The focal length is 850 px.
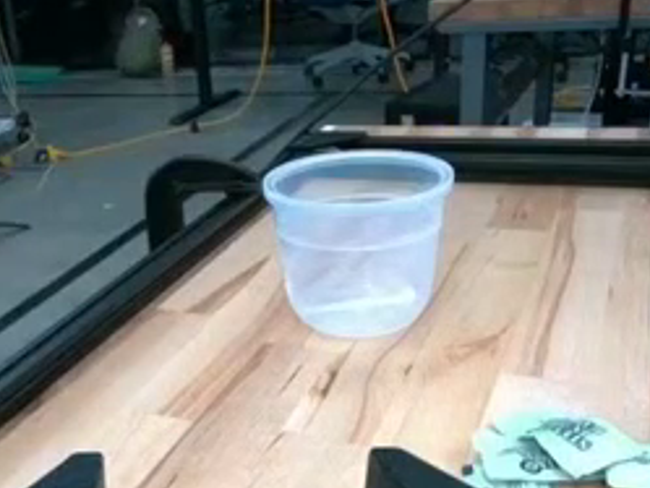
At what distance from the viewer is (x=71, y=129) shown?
4.411m

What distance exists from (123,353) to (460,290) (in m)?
0.213

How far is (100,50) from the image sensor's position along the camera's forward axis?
5.229m

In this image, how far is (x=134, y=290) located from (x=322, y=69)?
3.806m

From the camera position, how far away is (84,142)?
415.0cm

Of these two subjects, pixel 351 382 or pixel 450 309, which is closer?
pixel 351 382

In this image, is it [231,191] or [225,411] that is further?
[231,191]

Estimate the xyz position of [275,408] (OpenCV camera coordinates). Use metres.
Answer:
(-0.026, 0.083, 0.424)

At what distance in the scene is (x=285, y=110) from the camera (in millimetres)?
4234

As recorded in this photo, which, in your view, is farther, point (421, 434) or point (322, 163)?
point (322, 163)

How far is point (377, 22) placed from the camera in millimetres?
3802

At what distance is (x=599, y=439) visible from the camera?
388 millimetres

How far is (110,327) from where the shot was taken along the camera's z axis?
512mm

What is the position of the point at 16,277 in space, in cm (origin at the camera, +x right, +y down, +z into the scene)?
(-102.9, 10.6, 271.4)

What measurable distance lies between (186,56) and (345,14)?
1.700m

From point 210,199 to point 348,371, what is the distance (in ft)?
1.057

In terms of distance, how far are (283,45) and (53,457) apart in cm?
468.6

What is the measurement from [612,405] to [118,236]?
8.992 feet

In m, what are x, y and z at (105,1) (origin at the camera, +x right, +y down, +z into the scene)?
(-1.334, -1.465, 5.143)

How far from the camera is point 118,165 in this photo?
381.6 centimetres

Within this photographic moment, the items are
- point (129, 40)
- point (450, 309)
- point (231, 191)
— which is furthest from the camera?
point (129, 40)

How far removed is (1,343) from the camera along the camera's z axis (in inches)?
88.78

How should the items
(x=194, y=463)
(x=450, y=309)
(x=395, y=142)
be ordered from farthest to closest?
(x=395, y=142), (x=450, y=309), (x=194, y=463)
